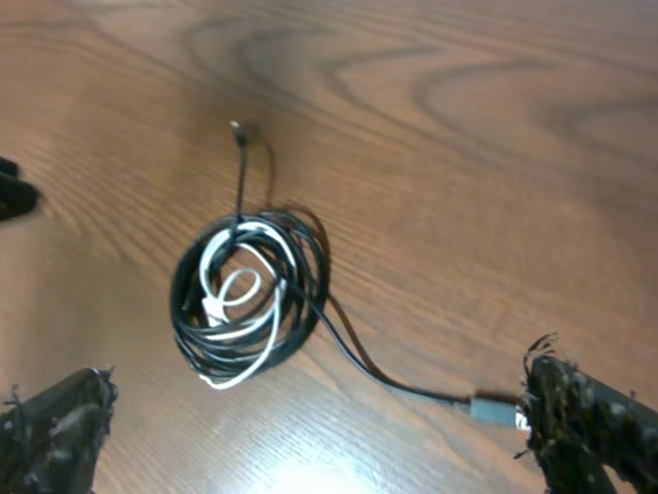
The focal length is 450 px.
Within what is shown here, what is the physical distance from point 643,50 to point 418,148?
0.530ft

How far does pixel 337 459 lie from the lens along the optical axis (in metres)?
0.323

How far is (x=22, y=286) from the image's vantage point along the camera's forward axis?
0.495m

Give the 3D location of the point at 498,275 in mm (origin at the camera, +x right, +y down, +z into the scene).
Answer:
(116, 19, 314)

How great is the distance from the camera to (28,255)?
504 millimetres

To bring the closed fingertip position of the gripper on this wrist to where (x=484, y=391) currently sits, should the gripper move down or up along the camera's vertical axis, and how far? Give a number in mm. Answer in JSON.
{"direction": "down", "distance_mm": 61}

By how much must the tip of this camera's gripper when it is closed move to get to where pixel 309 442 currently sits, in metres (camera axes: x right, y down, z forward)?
(-0.010, 0.112, 0.238)

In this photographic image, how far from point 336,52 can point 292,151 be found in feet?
0.332

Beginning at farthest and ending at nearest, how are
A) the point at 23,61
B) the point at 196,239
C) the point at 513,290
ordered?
the point at 23,61, the point at 196,239, the point at 513,290

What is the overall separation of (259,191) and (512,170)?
209 millimetres

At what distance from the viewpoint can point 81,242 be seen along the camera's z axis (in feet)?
1.559

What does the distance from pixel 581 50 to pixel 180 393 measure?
0.418 m

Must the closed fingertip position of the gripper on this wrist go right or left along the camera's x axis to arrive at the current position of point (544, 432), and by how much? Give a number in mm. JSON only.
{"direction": "right", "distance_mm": 47}

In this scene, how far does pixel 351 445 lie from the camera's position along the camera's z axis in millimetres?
321

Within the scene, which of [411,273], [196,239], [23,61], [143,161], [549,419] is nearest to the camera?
[549,419]

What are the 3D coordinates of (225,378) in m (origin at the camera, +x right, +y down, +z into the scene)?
(-0.087, 0.109, 0.366)

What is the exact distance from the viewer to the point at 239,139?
0.424 meters

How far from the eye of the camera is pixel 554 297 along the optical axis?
0.298 meters

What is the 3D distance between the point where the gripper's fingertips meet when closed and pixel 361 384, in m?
0.246

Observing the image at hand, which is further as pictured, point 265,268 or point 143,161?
point 143,161

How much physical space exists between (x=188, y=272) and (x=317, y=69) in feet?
0.724

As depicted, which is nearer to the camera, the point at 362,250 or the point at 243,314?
the point at 362,250

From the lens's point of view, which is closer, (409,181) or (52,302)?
(409,181)

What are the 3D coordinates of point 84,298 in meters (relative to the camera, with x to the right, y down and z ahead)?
(-0.258, 0.054, 0.454)

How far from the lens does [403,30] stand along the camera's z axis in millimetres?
389

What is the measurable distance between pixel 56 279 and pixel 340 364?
345 millimetres

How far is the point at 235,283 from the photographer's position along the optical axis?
1.279ft
